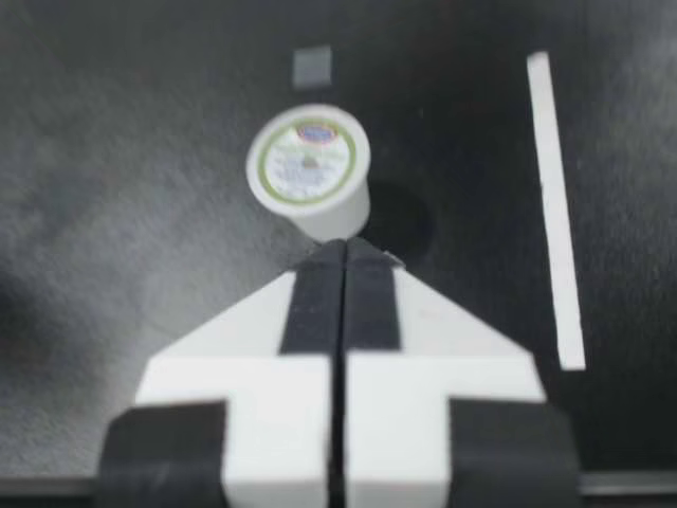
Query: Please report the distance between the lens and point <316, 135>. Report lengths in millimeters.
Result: About 261 millimeters
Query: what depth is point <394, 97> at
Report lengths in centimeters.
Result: About 30.7 centimeters
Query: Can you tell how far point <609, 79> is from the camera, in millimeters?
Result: About 291 millimeters
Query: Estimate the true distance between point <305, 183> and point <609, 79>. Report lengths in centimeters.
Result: About 14.4 centimeters
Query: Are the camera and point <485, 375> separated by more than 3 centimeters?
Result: Yes
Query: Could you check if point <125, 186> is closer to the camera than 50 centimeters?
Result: Yes
